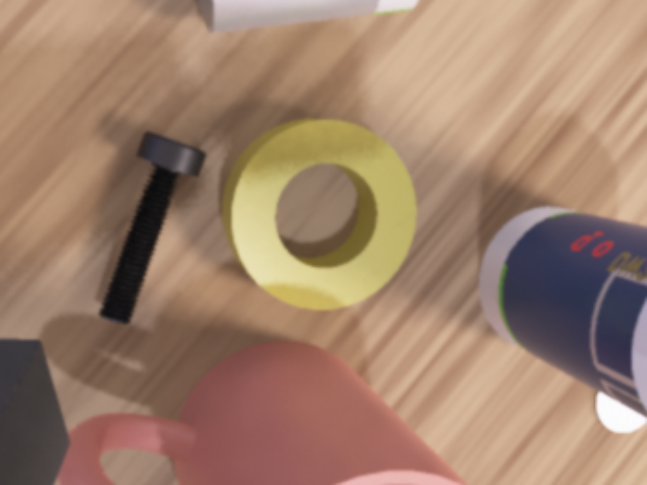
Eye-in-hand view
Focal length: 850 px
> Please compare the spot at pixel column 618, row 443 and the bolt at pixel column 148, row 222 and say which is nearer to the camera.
bolt at pixel column 148, row 222
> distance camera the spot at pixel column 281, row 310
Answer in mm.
275
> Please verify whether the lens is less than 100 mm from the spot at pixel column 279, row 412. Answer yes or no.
no
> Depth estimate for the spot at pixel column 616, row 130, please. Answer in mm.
298
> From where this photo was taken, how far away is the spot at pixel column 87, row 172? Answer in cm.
25.3
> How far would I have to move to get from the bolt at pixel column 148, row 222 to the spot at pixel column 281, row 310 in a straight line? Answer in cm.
5.4
